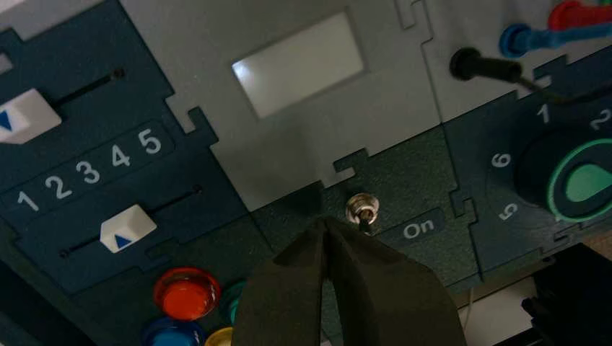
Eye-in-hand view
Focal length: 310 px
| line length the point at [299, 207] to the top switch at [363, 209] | 3 cm. |
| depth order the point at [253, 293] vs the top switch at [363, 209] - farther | The top switch at [363, 209]. |
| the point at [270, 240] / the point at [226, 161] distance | 5 cm. |
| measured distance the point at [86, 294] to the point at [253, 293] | 13 cm. |
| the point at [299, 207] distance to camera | 15 cm. |
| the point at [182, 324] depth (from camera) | 17 cm. |
